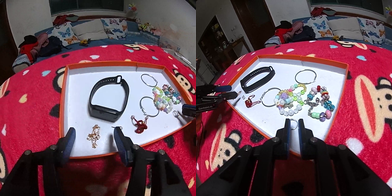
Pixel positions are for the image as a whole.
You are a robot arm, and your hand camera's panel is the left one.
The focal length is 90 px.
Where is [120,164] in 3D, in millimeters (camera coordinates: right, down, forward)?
(35, 99, 110)

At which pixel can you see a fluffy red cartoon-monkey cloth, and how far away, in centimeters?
(26, 93), 19.8 centimeters

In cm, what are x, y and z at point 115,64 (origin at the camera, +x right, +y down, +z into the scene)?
(4.3, -8.6, 22.2)

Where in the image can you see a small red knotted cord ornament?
(140,123)

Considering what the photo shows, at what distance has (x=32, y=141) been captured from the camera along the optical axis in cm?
12.6

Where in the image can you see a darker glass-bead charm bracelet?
(171, 92)

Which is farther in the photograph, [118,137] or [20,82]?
[20,82]

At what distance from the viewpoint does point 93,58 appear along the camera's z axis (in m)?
0.285

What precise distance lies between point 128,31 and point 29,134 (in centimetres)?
231.1

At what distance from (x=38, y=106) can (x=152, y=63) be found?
0.389 meters

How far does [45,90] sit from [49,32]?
4.912 ft

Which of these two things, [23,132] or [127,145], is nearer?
[127,145]

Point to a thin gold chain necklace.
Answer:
(94,136)

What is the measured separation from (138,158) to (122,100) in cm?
13.0

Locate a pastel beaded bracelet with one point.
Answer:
[162,101]

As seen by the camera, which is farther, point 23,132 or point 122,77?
point 122,77

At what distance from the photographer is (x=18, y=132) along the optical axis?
13.3 centimetres

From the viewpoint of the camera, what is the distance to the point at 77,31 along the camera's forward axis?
49.19 inches

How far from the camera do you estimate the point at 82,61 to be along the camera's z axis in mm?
273

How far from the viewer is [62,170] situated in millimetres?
102

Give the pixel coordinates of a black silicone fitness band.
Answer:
(109, 98)

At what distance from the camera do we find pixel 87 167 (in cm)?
10.7

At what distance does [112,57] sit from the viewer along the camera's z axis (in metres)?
0.291
